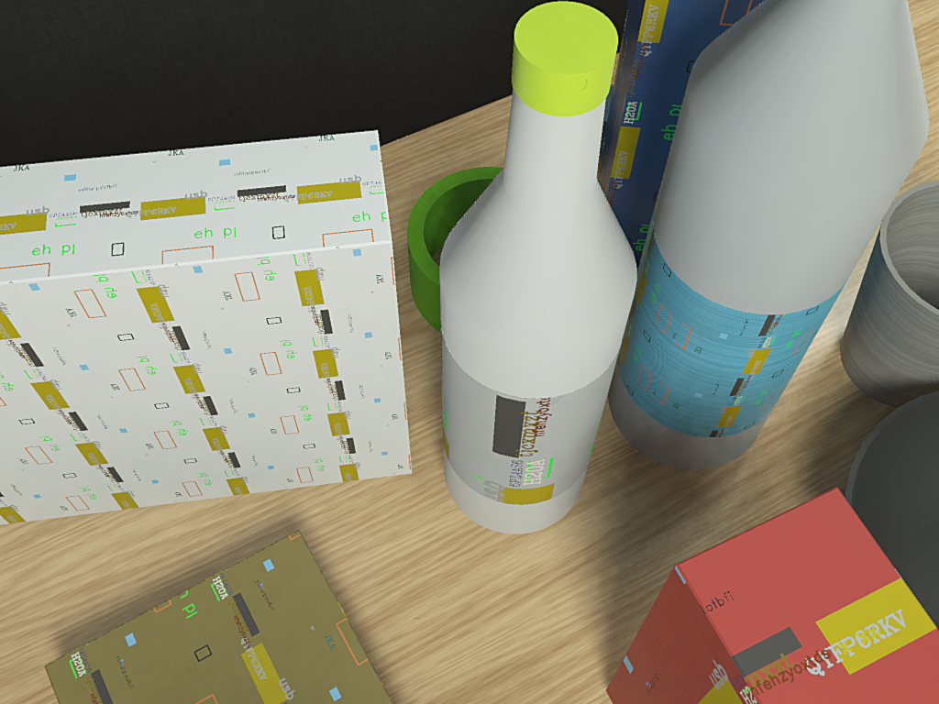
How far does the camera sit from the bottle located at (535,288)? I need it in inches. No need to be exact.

Roughly 14 inches

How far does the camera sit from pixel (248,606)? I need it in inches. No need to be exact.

Roughly 19 inches

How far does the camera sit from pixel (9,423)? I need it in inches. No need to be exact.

Roughly 18 inches

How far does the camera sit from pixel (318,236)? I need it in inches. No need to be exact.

Roughly 15 inches

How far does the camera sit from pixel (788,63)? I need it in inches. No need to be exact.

Roughly 13 inches

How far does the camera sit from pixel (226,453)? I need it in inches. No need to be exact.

Roughly 20 inches

